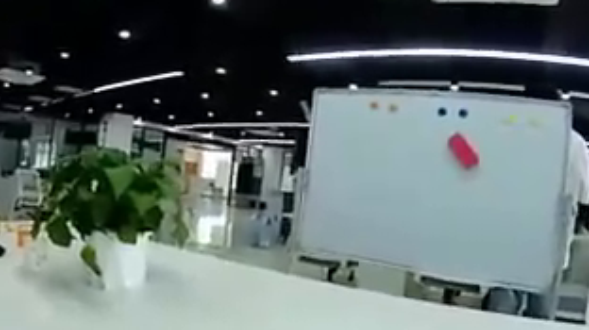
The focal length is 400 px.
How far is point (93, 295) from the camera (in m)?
0.724
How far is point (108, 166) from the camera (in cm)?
70.9
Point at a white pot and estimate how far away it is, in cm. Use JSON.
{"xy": [123, 261], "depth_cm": 77.1}
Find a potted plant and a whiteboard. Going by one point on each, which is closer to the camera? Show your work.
Potted plant: at (106, 197), depth ≈ 68.2 cm
Whiteboard: at (387, 197), depth ≈ 131.9 cm
Depths: 68.2 < 131.9
Answer: potted plant
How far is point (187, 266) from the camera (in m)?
1.128
